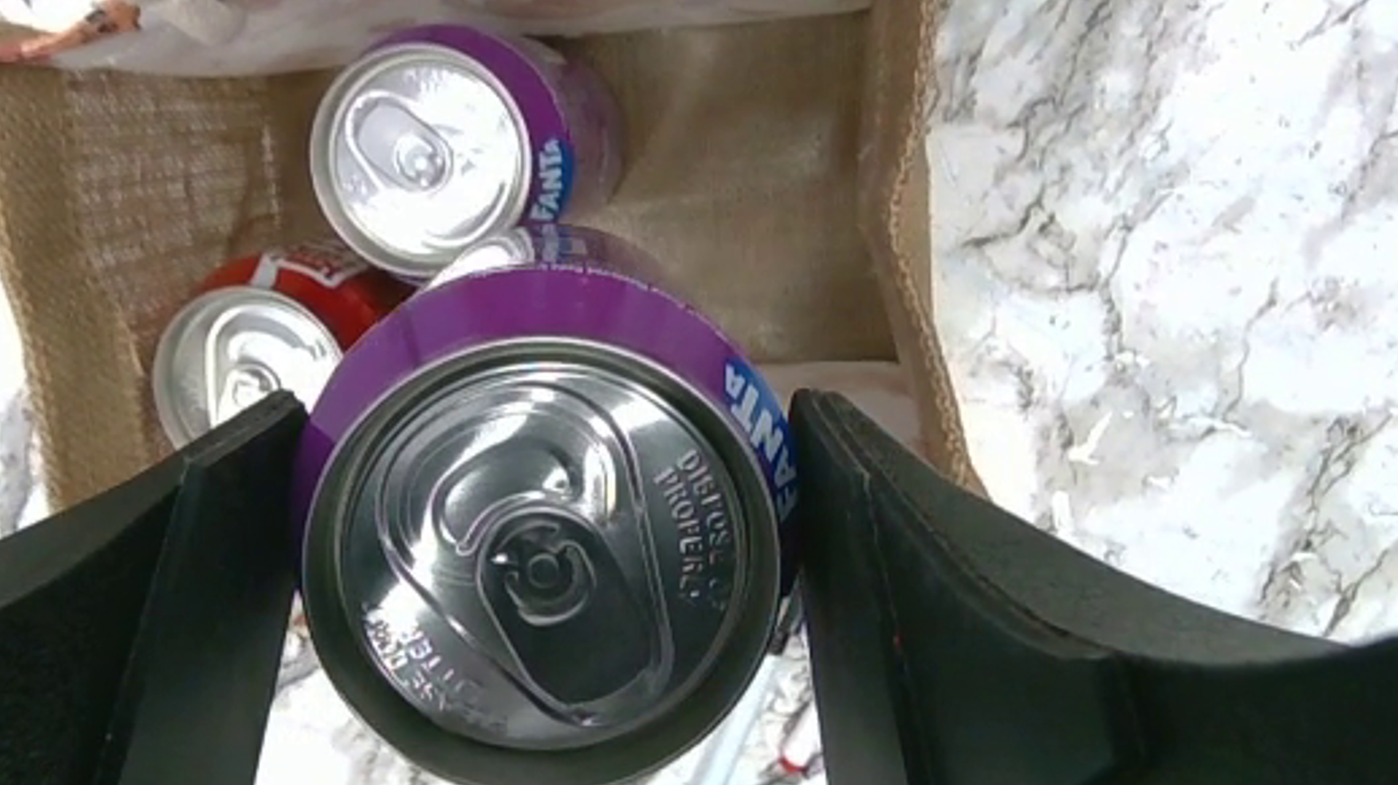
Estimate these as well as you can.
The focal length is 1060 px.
(1) How much is the width of the purple soda can @ (549, 473)?
(1) 3.0 cm
(2) 1.5 cm
(3) 12.3 cm
(4) 6.1 cm
Solution: (4)
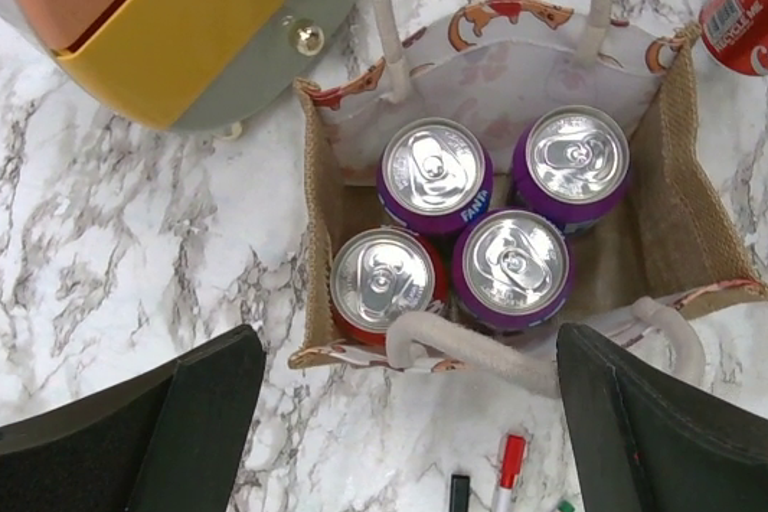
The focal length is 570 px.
(2) How much is the width of the purple beverage can @ (569, 165)?
(1) 6.2 cm
(2) 4.3 cm
Solution: (1)
